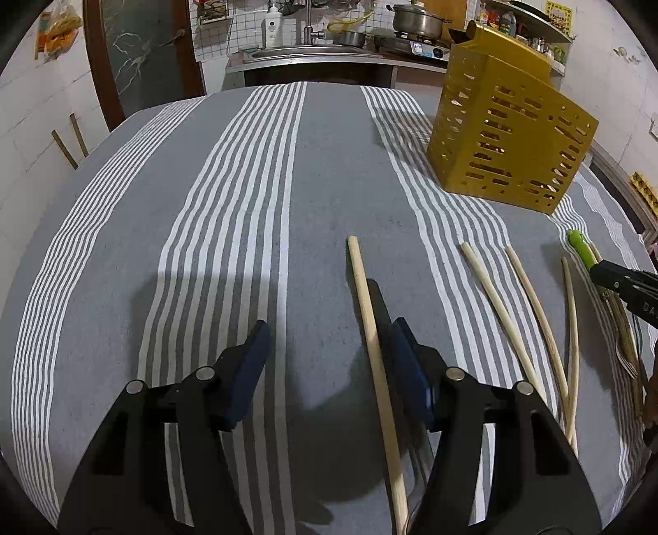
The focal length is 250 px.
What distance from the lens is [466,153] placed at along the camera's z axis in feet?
0.568

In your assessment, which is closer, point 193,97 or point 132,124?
point 132,124

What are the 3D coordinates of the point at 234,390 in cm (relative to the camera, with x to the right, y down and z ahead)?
(-2.9, 3.9, 6.7)

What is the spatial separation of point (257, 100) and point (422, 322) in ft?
1.212

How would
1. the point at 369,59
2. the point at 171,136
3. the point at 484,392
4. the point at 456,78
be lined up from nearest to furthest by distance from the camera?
the point at 484,392 < the point at 456,78 < the point at 171,136 < the point at 369,59

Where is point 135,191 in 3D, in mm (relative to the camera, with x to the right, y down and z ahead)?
(-190, -70, 190)

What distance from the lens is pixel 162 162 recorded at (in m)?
0.219

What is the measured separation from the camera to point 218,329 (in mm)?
124

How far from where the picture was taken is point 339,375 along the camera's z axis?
0.114 meters

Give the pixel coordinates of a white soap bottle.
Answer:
[271, 29]

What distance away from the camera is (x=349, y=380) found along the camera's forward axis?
4.45 inches

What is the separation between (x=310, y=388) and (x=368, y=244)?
0.310 feet

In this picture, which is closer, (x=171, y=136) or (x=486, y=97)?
(x=486, y=97)

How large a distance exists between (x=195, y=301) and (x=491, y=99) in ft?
0.804

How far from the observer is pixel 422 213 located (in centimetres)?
18.2

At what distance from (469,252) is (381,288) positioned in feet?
0.241

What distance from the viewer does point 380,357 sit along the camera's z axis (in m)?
0.117

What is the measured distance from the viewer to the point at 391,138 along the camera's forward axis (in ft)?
0.830
